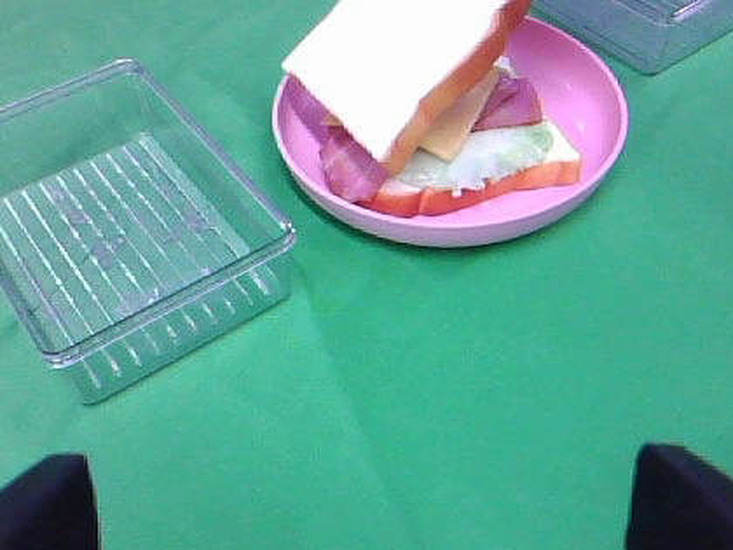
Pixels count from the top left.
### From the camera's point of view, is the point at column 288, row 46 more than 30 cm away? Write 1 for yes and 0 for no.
1

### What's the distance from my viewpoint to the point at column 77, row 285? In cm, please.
47 cm from the camera.

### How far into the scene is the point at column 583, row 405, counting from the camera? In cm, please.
Its depth is about 41 cm.

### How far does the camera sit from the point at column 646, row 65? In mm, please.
About 577 mm.

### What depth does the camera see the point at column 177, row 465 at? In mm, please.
I'd say 398 mm.

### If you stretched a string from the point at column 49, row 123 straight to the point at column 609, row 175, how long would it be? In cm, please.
~33 cm

